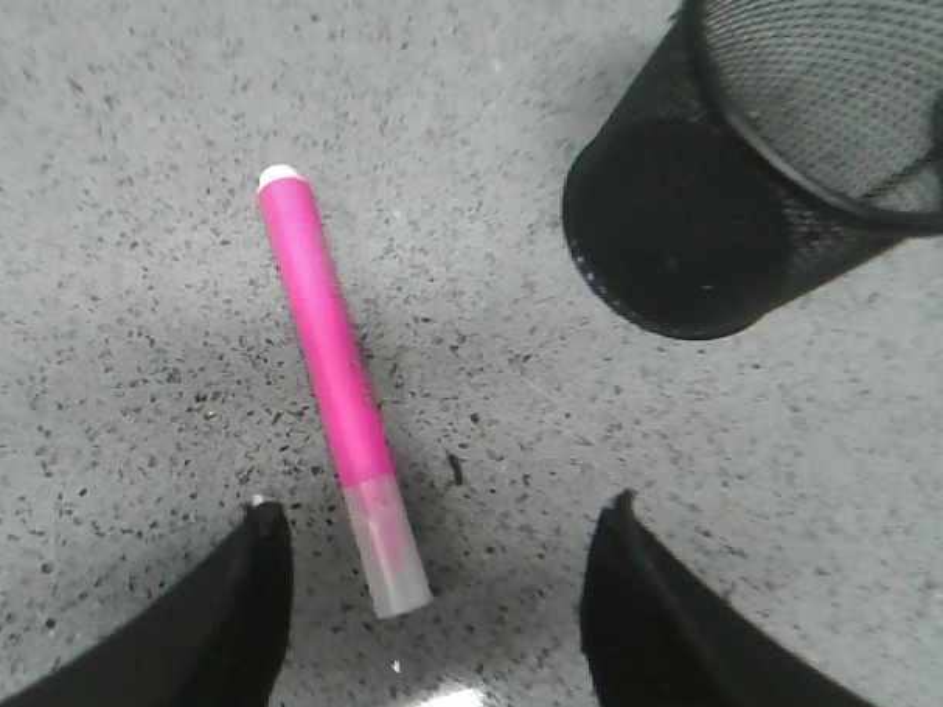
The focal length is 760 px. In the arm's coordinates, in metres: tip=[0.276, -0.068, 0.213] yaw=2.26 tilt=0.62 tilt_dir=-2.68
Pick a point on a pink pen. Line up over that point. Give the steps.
Pink pen: pixel (350, 418)
Going straight down, the gripper lands at: (376, 548)
Gap right in the picture ~ -0.009 m
Gap up in the picture ~ 0.033 m
Picture right, in the arm's axes = (cos(yaw), sin(yaw)) = (cos(2.26), sin(2.26)) = (-0.636, 0.772)
Picture up, in the arm's axes = (-sin(yaw), cos(yaw)) = (-0.772, -0.636)
Move = gap right * picture right + gap up * picture up = -0.009 * (-0.636, 0.772) + 0.033 * (-0.772, -0.636) = (-0.020, -0.028) m
Goal = tip + move = (0.276, -0.068) + (-0.020, -0.028) = (0.256, -0.096) m
Distance to move = sqrt((-0.020)**2 + (-0.028)**2) = 0.034 m
Lined up before moving (within 0.02 m)? 0.034 >= 0.02, so no
